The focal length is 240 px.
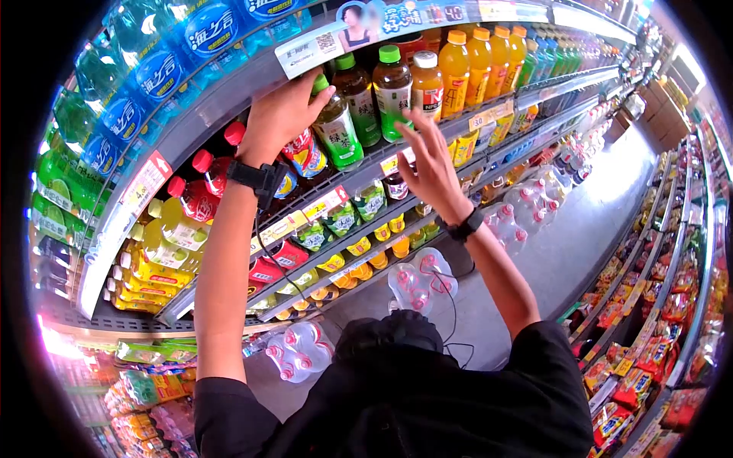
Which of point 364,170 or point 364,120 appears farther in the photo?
point 364,170

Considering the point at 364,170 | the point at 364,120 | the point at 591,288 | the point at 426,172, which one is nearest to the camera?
the point at 426,172

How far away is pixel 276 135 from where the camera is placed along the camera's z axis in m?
0.230

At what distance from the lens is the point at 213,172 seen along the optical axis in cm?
26.8

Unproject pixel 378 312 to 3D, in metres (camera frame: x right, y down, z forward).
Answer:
(-0.066, 0.522, 1.541)

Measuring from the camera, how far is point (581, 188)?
1634mm

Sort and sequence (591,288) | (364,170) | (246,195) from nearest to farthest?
(246,195), (364,170), (591,288)

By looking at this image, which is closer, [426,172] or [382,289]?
[426,172]

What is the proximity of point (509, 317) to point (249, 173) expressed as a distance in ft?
1.421

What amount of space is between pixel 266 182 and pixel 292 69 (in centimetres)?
12.9

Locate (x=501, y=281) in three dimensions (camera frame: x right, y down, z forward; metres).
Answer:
(0.181, 0.072, 0.339)

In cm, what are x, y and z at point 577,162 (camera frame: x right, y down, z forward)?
(168.4, -66.0, 149.8)

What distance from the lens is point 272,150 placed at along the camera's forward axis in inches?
9.09

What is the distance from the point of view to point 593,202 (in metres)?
1.613

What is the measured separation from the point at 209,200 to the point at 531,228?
1617 mm

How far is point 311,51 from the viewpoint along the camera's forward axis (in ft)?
0.573

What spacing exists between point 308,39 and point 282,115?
0.315ft

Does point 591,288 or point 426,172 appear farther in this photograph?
point 591,288

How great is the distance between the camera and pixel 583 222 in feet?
4.842

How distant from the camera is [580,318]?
107.7 centimetres

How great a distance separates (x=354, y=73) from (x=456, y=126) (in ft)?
0.881

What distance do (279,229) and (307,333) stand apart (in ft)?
3.351

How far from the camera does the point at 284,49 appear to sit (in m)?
0.161
